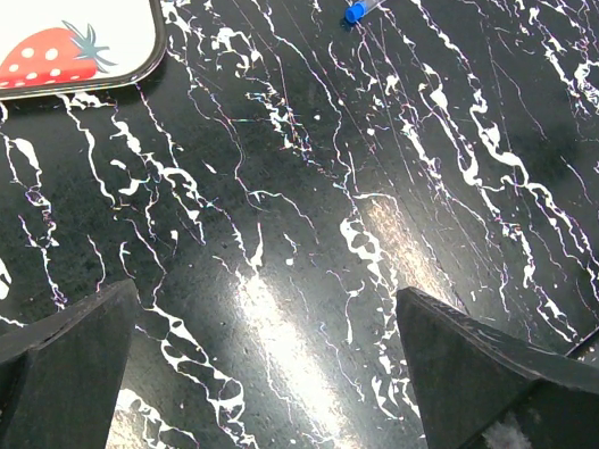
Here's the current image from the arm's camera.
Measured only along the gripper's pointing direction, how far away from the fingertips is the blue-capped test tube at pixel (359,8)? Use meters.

0.328 meters

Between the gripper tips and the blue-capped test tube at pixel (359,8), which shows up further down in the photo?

the gripper tips

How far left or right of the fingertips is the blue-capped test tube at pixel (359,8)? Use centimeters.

right: 7.6 centimeters

